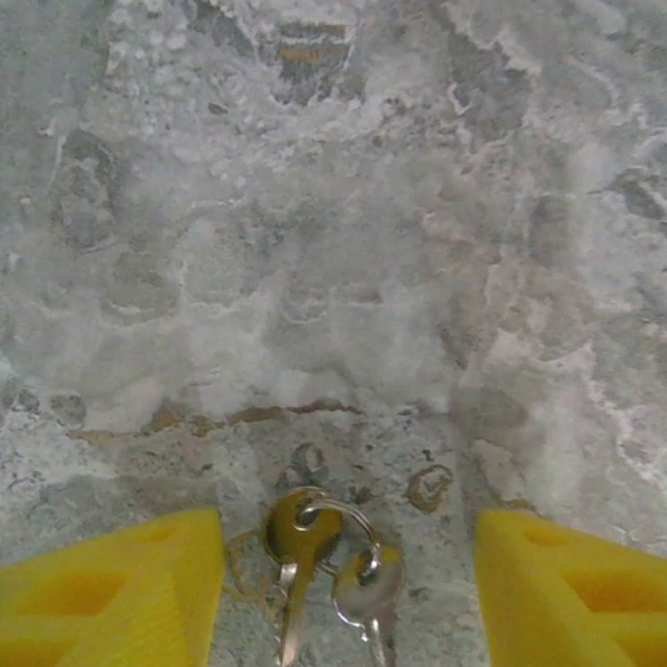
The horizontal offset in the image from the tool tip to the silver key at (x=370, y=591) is 0.4 centimeters right.
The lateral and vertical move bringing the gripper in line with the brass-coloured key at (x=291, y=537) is 1.0 centimeters left and 0.0 centimeters up.
